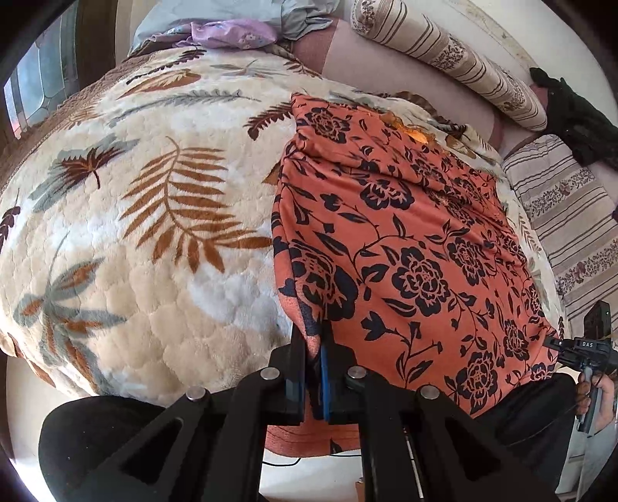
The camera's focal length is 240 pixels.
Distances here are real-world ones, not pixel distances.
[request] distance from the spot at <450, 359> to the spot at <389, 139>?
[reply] Around 32.7 centimeters, point to point.
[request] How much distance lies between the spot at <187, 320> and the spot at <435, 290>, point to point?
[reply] I'd say 21.5 centimeters.
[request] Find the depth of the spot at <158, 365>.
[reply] I'd say 12.1 centimeters.
